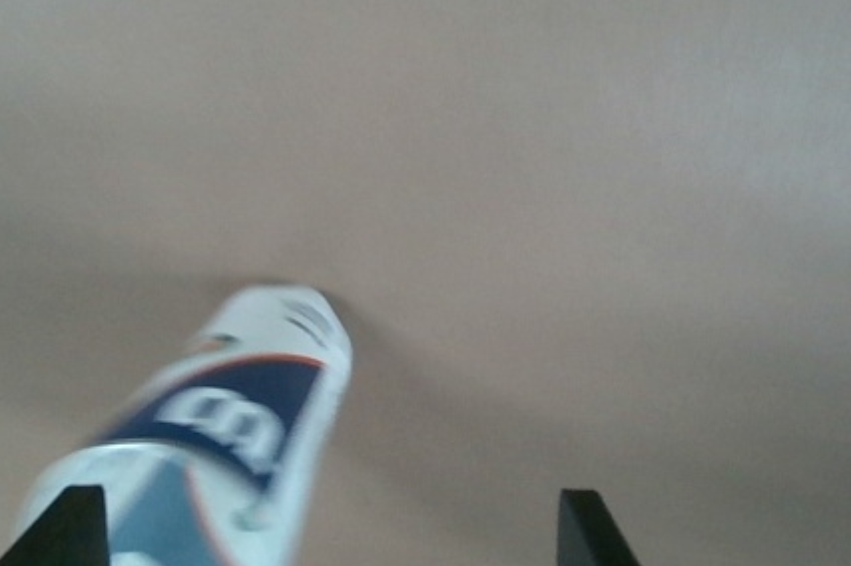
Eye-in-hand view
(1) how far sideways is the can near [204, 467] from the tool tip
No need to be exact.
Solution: Approximately 4 centimeters to the left.
